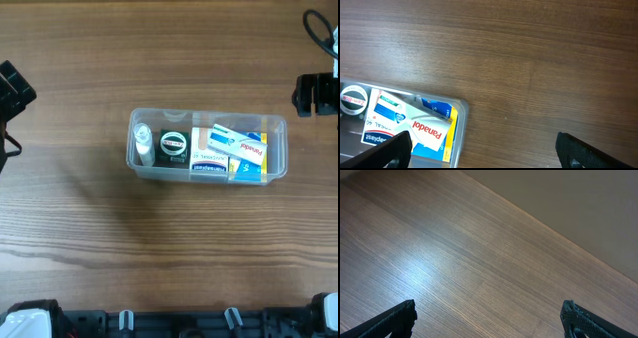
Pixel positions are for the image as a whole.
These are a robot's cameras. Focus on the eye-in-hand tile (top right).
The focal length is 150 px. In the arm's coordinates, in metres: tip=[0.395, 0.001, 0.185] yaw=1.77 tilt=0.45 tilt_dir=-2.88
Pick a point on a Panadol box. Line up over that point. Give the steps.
Panadol box: pixel (424, 129)
Going straight down, the gripper lands at: (491, 103)
Gap right in the picture ≈ -0.105 m
Gap up in the picture ≈ -0.037 m
Picture right, in the arm's axes = (cos(yaw), sin(yaw)) = (cos(1.77), sin(1.77)) = (-0.198, 0.980)
Picture up, in the arm's axes = (-sin(yaw), cos(yaw)) = (-0.980, -0.198)
Move = gap right × picture right + gap up × picture up = -0.105 × (-0.198, 0.980) + (-0.037) × (-0.980, -0.198) = (0.057, -0.096) m
New position = tip + move = (0.395, 0.001) + (0.057, -0.096) = (0.452, -0.095) m
Length of the move = √(0.057² + (-0.096)²) = 0.112 m
Lined up already (within 0.02 m)? 0.112 ≥ 0.02, so no
